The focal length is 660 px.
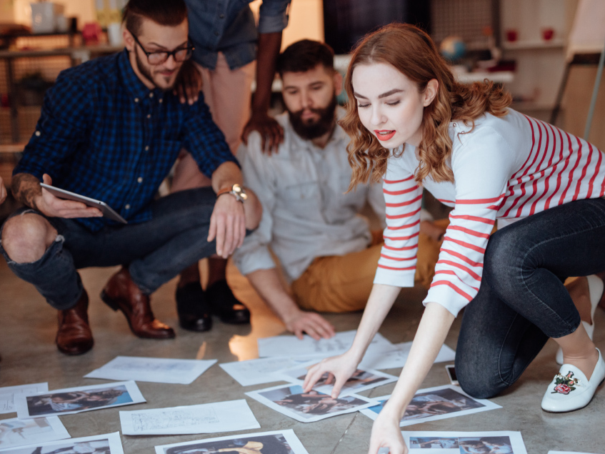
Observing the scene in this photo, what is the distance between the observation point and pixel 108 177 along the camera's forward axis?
2.05 meters

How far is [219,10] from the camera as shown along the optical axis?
226 cm

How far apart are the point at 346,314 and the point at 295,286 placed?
8.4 inches

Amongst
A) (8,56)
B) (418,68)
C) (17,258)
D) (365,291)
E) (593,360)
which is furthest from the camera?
(8,56)

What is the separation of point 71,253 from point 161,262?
286 mm

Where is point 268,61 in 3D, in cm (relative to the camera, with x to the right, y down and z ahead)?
(-12, -61, 241)

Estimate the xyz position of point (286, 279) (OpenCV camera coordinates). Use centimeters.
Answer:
(-6, 20, 244)

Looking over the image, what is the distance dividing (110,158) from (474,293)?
1280 millimetres

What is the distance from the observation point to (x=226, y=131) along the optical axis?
252 centimetres

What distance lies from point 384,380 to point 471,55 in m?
4.07

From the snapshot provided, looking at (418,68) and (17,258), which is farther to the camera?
(17,258)

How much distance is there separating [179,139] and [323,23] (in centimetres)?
375

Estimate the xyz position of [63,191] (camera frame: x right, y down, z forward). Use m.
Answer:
(-0.62, -0.09, 1.73)

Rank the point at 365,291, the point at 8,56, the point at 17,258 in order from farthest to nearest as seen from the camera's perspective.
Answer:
the point at 8,56
the point at 365,291
the point at 17,258

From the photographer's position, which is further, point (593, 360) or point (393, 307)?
point (393, 307)

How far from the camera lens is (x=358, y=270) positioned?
2.19 meters

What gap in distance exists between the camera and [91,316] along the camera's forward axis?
241cm

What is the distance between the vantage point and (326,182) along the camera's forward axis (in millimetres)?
2344

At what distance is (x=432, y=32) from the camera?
561 centimetres

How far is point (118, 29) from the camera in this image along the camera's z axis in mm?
4698

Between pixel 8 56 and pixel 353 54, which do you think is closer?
pixel 353 54

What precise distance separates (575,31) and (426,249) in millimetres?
2829

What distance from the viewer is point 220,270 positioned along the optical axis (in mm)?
2383
